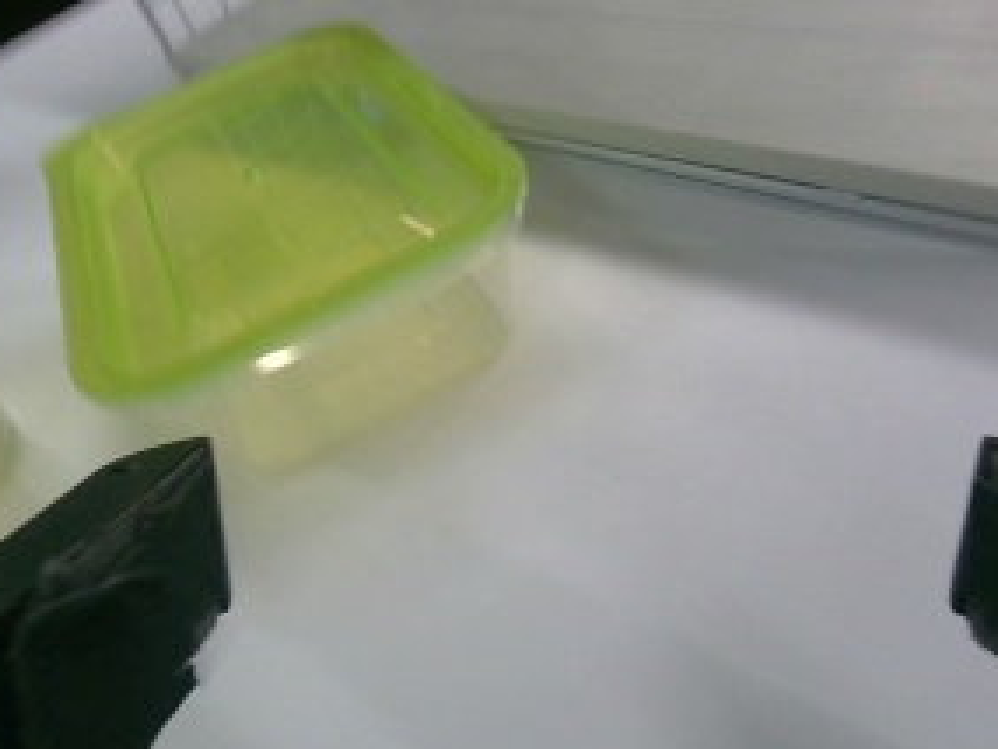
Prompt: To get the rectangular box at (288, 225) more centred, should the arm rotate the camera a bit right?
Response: no

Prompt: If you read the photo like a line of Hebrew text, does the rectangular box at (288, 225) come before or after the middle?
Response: after

